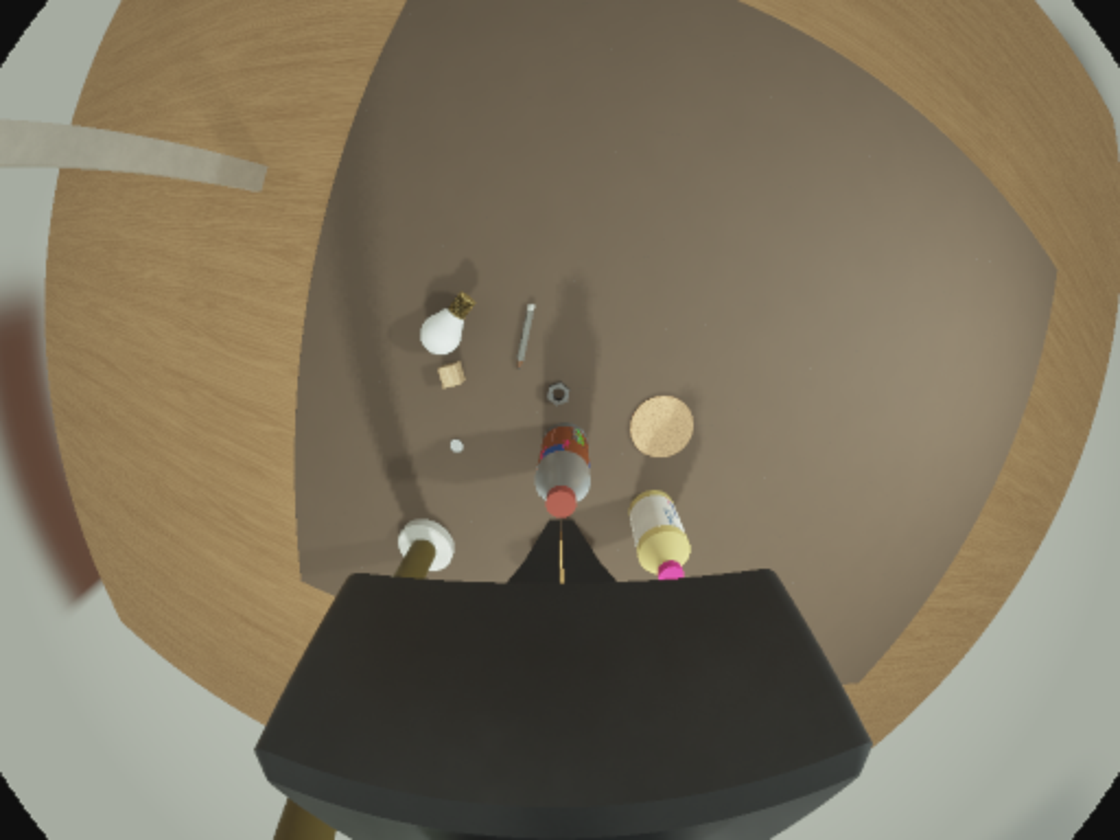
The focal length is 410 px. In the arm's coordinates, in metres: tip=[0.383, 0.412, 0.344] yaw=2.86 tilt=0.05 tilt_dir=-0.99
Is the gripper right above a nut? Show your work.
Nut: at (554, 399)
Going straight down, the gripper lands at: (571, 358)
Error right in the image ≈ -0.022 m
Error up in the image ≈ -0.050 m
Image right, in the arm's axes = (cos(yaw), sin(yaw)) = (cos(2.86), sin(2.86)) = (-0.961, 0.278)
Image up, in the arm's axes = (-sin(yaw), cos(yaw)) = (-0.278, -0.961)
Move = error right × image right + error up × image up = -0.022 × (-0.961, 0.278) + (-0.050) × (-0.278, -0.961) = (0.035, 0.042) m
Target = tip + move = (0.383, 0.412) + (0.035, 0.042) = (0.418, 0.454) m
Length of the move = √(0.035² + 0.042²) = 0.055 m
Lined up (within 0.02 m)? 0.055 ≥ 0.02, so no
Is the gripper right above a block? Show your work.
Block: at (451, 375)
Going straight down, the gripper lands at: (571, 358)
Error right in the image ≈ -0.151 m
Error up in the image ≈ -0.015 m
Image right, in the arm's axes = (cos(yaw), sin(yaw)) = (cos(2.86), sin(2.86)) = (-0.961, 0.278)
Image up, in the arm's axes = (-sin(yaw), cos(yaw)) = (-0.278, -0.961)
Move = error right × image right + error up × image up = -0.151 × (-0.961, 0.278) + (-0.015) × (-0.278, -0.961) = (0.149, -0.028) m
Target = tip + move = (0.383, 0.412) + (0.149, -0.028) = (0.532, 0.384) m
Length of the move = √(0.149² + (-0.028)²) = 0.152 m
Lined up (within 0.02 m)? 0.152 ≥ 0.02, so no
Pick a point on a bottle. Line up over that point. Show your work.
Bottle: at (563, 469)
Going straight down, the gripper lands at: (571, 358)
Error right in the image ≈ -0.008 m
Error up in the image ≈ -0.093 m
Image right, in the arm's axes = (cos(yaw), sin(yaw)) = (cos(2.86), sin(2.86)) = (-0.961, 0.278)
Image up, in the arm's axes = (-sin(yaw), cos(yaw)) = (-0.278, -0.961)
Move = error right × image right + error up × image up = -0.008 × (-0.961, 0.278) + (-0.093) × (-0.278, -0.961) = (0.034, 0.087) m
Target = tip + move = (0.383, 0.412) + (0.034, 0.087) = (0.417, 0.499) m
Length of the move = √(0.034² + 0.087²) = 0.093 m
Lined up before moving (within 0.02 m)? 0.093 ≥ 0.02, so no
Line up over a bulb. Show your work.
Bulb: at (447, 327)
Going straight down, the gripper lands at: (571, 358)
Error right in the image ≈ -0.145 m
Error up in the image ≈ 0.049 m
Image right, in the arm's axes = (cos(yaw), sin(yaw)) = (cos(2.86), sin(2.86)) = (-0.961, 0.278)
Image up, in the arm's axes = (-sin(yaw), cos(yaw)) = (-0.278, -0.961)
Move = error right × image right + error up × image up = -0.145 × (-0.961, 0.278) + 0.049 × (-0.278, -0.961) = (0.126, -0.087) m
Target = tip + move = (0.383, 0.412) + (0.126, -0.087) = (0.509, 0.325) m
Length of the move = √(0.126² + (-0.087)²) = 0.153 m
Lined up before moving (within 0.02 m)? 0.153 ≥ 0.02, so no
